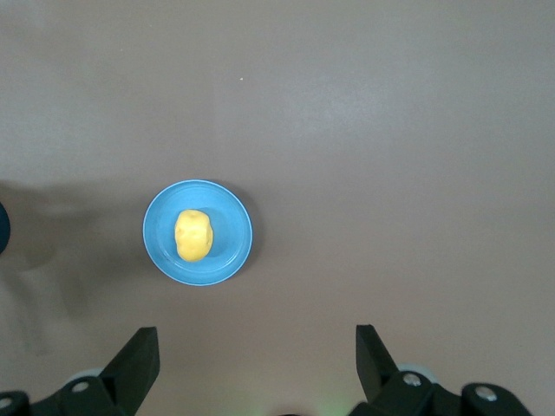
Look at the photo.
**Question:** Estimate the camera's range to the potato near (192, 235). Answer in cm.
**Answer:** About 57.6 cm.

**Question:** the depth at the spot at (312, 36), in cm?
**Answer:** Close to 56.3 cm.

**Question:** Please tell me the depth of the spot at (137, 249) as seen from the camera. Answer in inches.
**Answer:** The spot at (137, 249) sits about 25.1 in away.

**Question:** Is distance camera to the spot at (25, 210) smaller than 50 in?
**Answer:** yep

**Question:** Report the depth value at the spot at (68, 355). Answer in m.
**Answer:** Looks like 0.684 m.

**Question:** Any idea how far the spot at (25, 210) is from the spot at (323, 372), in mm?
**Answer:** roughly 660 mm

